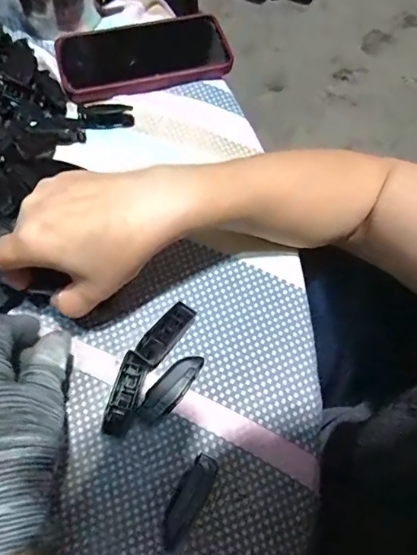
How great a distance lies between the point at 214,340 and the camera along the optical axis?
32.1cm

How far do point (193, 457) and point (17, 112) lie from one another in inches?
12.50

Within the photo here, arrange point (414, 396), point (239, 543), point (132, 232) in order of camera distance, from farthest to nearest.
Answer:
point (414, 396), point (239, 543), point (132, 232)

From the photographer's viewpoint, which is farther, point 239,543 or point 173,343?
point 173,343

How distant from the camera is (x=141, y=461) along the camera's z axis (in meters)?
0.29

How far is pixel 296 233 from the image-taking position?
0.33 metres

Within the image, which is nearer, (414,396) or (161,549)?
(161,549)

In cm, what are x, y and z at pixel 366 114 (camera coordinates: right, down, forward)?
(54.5, -56.3, 152.5)

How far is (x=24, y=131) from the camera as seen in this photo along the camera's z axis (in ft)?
1.23

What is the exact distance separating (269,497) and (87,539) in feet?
0.38

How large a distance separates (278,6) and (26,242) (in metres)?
1.90

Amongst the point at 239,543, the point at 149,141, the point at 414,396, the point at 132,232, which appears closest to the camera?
the point at 132,232

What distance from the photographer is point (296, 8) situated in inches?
69.60

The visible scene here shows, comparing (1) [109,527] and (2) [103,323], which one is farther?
(2) [103,323]

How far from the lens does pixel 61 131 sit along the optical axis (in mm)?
373

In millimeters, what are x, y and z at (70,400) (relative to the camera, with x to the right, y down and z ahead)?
(-94, 84, 301)

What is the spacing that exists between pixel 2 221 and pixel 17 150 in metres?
0.06

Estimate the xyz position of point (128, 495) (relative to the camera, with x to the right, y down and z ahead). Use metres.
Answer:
(-0.051, 0.137, 0.278)

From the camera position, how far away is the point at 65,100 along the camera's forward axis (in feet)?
1.33

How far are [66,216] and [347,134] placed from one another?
1.49 metres

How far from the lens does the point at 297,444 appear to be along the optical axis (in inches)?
11.48

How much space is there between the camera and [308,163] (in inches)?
13.22

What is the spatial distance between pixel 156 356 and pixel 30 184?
0.532 feet
